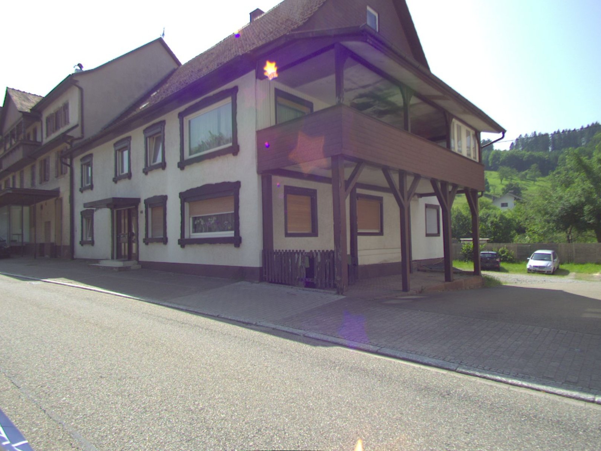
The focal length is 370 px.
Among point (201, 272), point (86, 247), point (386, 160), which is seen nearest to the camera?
point (386, 160)

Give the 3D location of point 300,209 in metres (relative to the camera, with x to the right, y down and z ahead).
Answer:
(0.00, -0.49, 11.38)

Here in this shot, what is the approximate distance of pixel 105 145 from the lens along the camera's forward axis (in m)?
16.8

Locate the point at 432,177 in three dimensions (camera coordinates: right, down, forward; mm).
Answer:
(4085, -1458, 11772)

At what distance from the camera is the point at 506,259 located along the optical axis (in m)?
34.8

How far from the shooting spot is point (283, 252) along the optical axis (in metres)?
9.44

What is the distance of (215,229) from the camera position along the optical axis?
465 inches

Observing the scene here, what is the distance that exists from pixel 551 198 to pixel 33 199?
4480 centimetres

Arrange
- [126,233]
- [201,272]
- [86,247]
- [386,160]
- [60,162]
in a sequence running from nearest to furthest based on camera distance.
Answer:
[386,160], [201,272], [126,233], [86,247], [60,162]

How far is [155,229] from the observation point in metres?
13.9

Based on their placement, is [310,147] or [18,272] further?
[18,272]

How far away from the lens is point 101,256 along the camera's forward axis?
1689 centimetres

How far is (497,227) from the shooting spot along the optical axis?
190 feet

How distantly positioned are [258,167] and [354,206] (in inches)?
175

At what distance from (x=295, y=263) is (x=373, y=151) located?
325cm

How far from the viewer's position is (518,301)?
9721mm

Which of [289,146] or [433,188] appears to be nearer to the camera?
[289,146]

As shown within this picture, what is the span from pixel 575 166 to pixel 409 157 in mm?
36014

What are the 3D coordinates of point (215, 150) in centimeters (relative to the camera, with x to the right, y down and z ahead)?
(-258, -222, 1130)

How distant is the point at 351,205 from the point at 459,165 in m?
4.08

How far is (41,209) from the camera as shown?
76.4 feet

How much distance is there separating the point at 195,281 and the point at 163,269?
9.55ft
